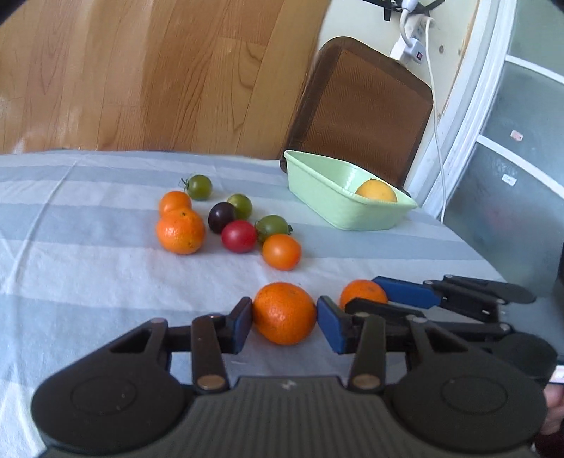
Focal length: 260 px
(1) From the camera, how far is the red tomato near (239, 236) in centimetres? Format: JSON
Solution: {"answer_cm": 21.0}
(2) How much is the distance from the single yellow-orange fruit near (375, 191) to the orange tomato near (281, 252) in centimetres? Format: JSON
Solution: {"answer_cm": 19.2}
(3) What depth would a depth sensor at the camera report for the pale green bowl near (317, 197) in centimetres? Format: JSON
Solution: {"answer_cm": 33.1}
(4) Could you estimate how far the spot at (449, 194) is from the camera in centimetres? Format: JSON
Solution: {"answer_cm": 62.1}
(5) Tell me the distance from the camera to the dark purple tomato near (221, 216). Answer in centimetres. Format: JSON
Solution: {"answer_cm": 22.8}
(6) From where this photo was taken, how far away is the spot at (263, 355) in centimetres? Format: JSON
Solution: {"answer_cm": 14.7}
